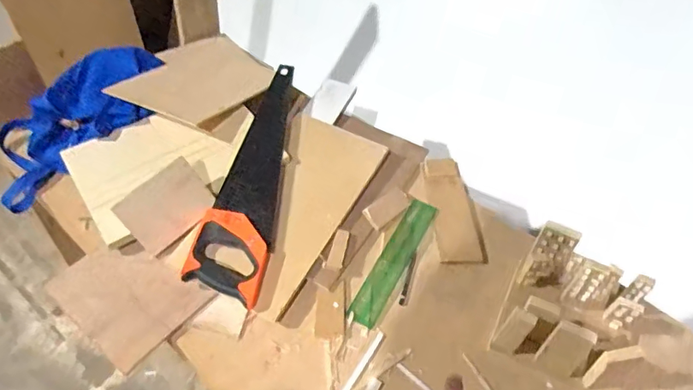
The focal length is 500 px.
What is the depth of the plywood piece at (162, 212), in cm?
75.8
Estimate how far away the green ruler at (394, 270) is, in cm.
79.9
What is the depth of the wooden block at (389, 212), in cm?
84.8
